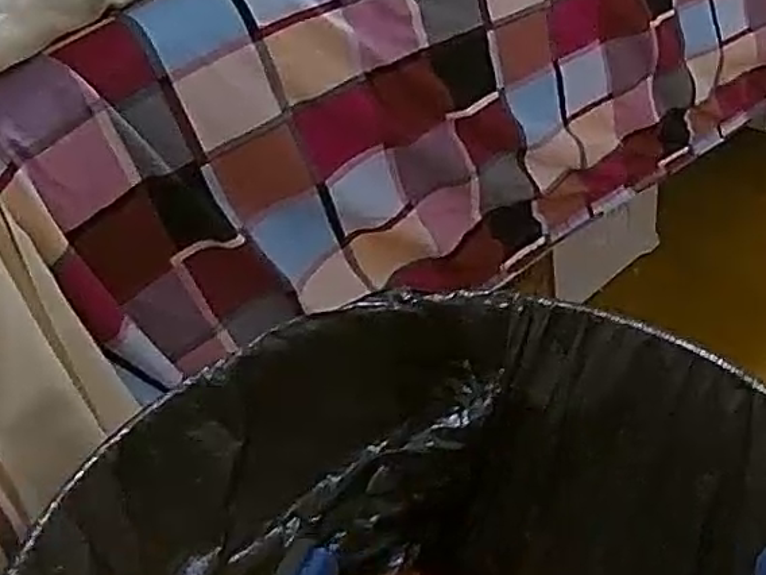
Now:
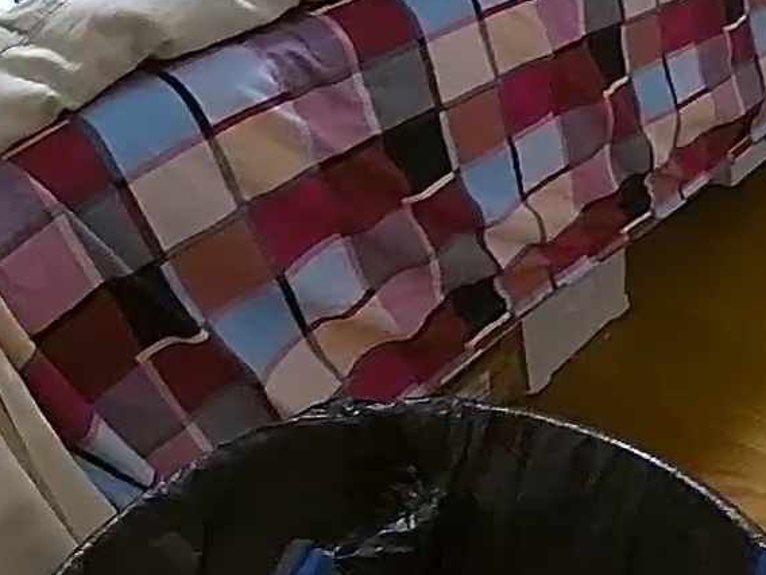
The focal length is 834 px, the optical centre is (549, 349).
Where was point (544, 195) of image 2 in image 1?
[585, 121]
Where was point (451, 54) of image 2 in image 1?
out of view
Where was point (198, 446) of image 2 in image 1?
[229, 350]
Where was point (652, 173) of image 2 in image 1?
[692, 109]
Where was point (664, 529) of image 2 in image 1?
[727, 433]
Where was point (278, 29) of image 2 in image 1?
out of view
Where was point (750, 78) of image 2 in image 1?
out of view
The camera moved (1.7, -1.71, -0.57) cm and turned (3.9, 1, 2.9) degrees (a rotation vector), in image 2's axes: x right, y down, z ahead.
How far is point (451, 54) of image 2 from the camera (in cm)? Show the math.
Match in image 1: out of view, so can't triangulate
Estimated depth: about 65.7 cm
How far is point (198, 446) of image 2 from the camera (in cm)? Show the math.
Match in image 1: (229, 350)
Lens distortion: too large to triangulate
Estimated depth: about 56.9 cm
